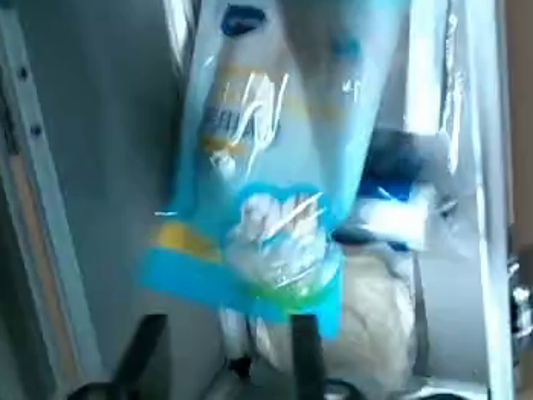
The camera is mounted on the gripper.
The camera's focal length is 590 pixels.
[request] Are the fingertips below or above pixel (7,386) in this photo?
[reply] Above
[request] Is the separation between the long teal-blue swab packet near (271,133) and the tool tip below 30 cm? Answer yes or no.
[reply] Yes
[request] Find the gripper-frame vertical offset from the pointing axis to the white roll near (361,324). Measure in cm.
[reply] 5.4 cm down
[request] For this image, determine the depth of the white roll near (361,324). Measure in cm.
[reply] 28.8 cm
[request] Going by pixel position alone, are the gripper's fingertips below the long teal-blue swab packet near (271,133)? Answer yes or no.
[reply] Yes
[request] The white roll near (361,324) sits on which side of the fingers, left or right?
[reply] Right
